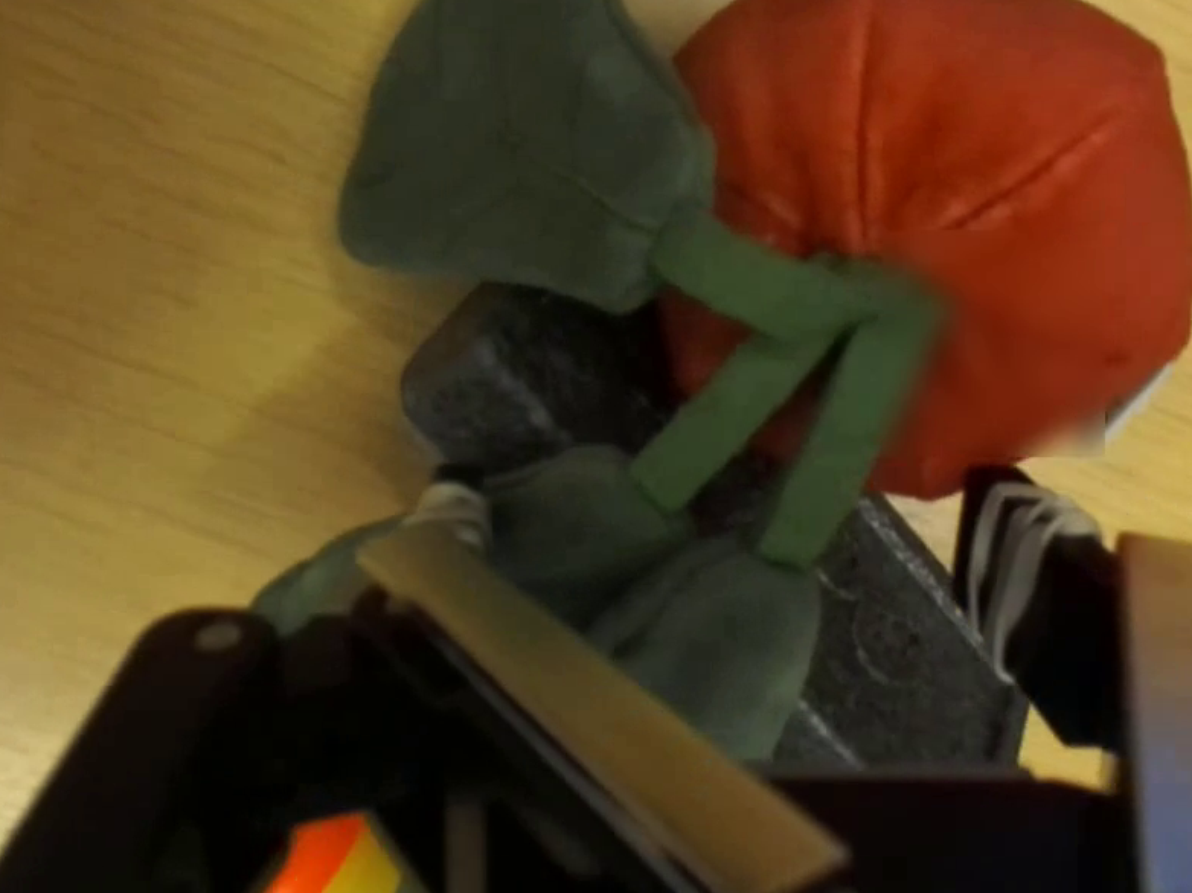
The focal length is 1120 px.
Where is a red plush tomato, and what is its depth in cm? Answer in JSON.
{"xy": [959, 144], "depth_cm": 13.3}
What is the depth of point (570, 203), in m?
0.147
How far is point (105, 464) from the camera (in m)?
0.215
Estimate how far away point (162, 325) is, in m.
0.210
